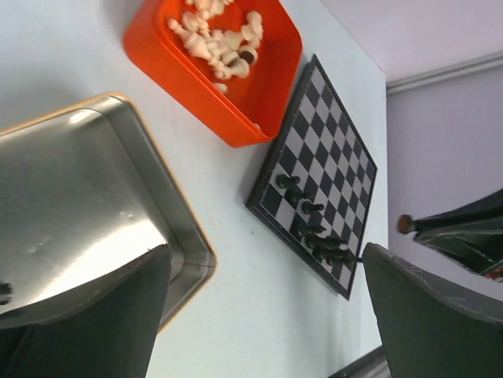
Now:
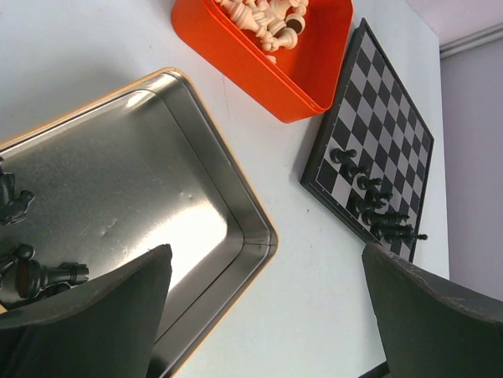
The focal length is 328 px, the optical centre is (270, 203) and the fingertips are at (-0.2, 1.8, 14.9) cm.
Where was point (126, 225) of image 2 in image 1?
[59, 243]
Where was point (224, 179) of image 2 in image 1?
[167, 201]
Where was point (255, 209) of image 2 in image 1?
[195, 231]
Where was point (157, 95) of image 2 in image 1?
[103, 114]
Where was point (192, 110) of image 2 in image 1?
[138, 134]
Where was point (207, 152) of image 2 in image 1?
[151, 174]
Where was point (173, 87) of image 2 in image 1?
[119, 110]
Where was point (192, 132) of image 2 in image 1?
[137, 155]
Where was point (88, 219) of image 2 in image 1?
[17, 236]
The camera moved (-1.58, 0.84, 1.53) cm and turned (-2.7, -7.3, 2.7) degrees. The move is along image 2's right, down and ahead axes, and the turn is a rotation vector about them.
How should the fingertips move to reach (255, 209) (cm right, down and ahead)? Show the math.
Same point in image 1: (195, 231)
Lens distortion: small
Corrected for the turn = (195, 231) rotated by (2.7, 7.3, -2.7) degrees = (239, 218)
Disparity in x = 239 - 255 = -16 px
Pixels from centre = 239 - 270 = -31 px
Depth = (focal length × move right - pixels from centre × move ahead) / disparity = (328 × (-1.58) - (-31) × 1.53) / (-16) = (-518.24 - (-47.43)) / (-16) = -470.81 / (-16) = 29.4 cm
Right of the camera = (x - centre x) × depth / focal length = (255 - 270) × 29.4 / 328 = -1.3 cm
Down from the camera = (y - centre y) × depth / focal length = (209 - 203) × 29.4 / 328 = 0.5 cm
From the fingertips = (right, down, depth) - fingertips = (-1.3, 0.5, 29.4) - (-0.2, 1.8, 14.9) = (-1.1, -1.3, 14.5) cm
Between the fingers? no
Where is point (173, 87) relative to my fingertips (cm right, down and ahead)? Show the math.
Same point in image 1: (119, 110)
Lens distortion: small
Corrected for the turn = (119, 110) rotated by (2.7, 7.3, -2.7) degrees = (161, 104)
Disparity in y = 104 - 87 = 17 px
Pixels from centre = 104 - 203 = -99 px
Depth = (focal length × move down - pixels from centre × move ahead) / disparity = (328 × 0.84 - (-99) × 1.53) / 17 = (275.52 - (-151.47)) / 17 = 426.99 / 17 = 25.1 cm
Right of the camera = (x - centre x) × depth / focal length = (173 - 270) × 25.1 / 328 = -7.4 cm
Down from the camera = (y - centre y) × depth / focal length = (87 - 203) × 25.1 / 328 = -8.9 cm
From the fingertips = (right, down, depth) - fingertips = (-7.4, -8.9, 25.1) - (-0.2, 1.8, 14.9) = (-7.2, -10.7, 10.2) cm
Between the fingers? no
